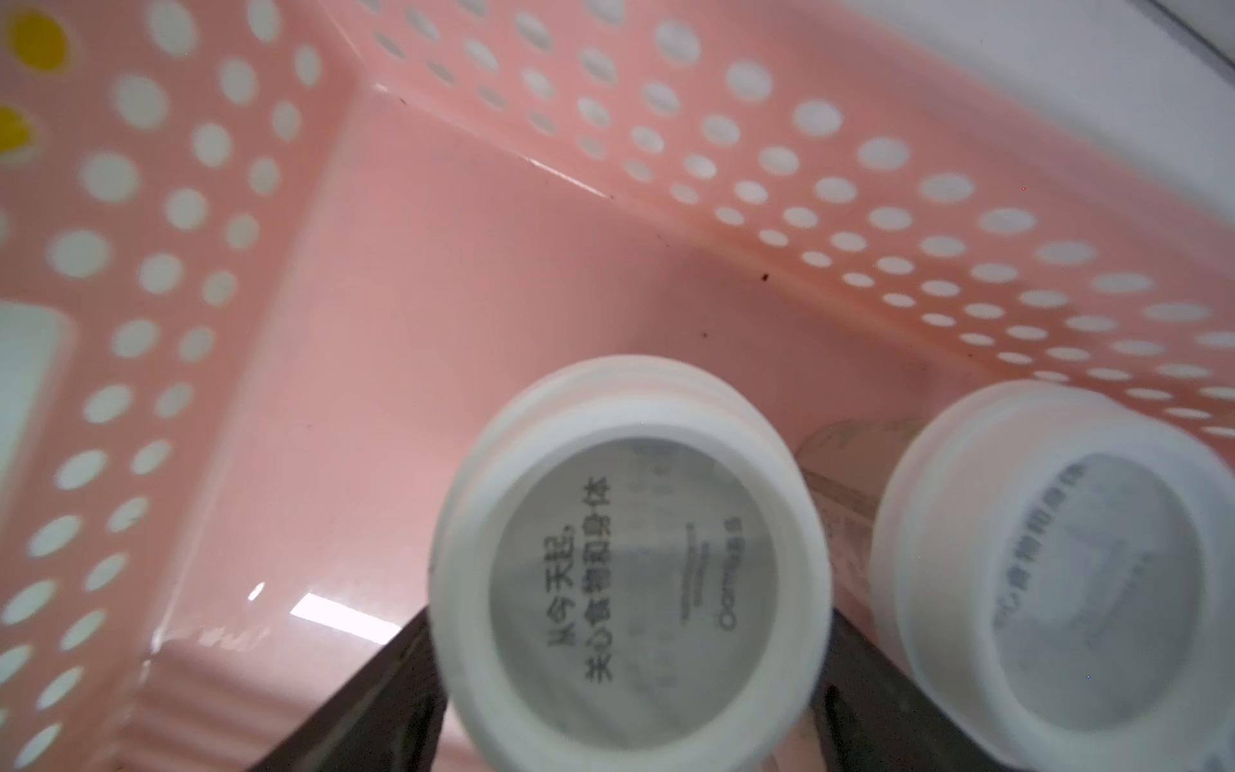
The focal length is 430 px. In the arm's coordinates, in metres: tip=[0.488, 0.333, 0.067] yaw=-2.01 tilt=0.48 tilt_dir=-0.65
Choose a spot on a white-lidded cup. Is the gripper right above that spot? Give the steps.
White-lidded cup: pixel (1052, 551)
Going straight down, the gripper lands at: (601, 543)
Gap right in the picture ≈ 0.082 m
Gap up in the picture ≈ 0.021 m
Picture right, in the arm's axes = (cos(yaw), sin(yaw)) = (cos(-2.01), sin(-2.01)) = (-0.425, -0.905)
Picture up, in the arm's axes = (-sin(yaw), cos(yaw)) = (0.905, -0.425)
Move = gap right × picture right + gap up × picture up = 0.082 × (-0.425, -0.905) + 0.021 × (0.905, -0.425) = (-0.016, -0.083) m
New position = tip + move = (0.488, 0.333) + (-0.016, -0.083) = (0.472, 0.250) m
Distance to move = √((-0.016)² + (-0.083)²) = 0.085 m
Lined up (within 0.02 m)? 0.085 ≥ 0.02, so no
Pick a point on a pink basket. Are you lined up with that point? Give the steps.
Pink basket: pixel (341, 210)
Going straight down, the gripper lands at: (601, 543)
Gap right in the picture ≈ -0.085 m
Gap up in the picture ≈ 0.101 m
Picture right, in the arm's axes = (cos(yaw), sin(yaw)) = (cos(-2.01), sin(-2.01)) = (-0.425, -0.905)
Picture up, in the arm's axes = (-sin(yaw), cos(yaw)) = (0.905, -0.425)
Move = gap right × picture right + gap up × picture up = -0.085 × (-0.425, -0.905) + 0.101 × (0.905, -0.425) = (0.128, 0.034) m
New position = tip + move = (0.488, 0.333) + (0.128, 0.034) = (0.616, 0.367) m
Distance to move = √(0.128² + 0.034²) = 0.132 m
Lined up (within 0.02 m)? 0.132 ≥ 0.02, so no
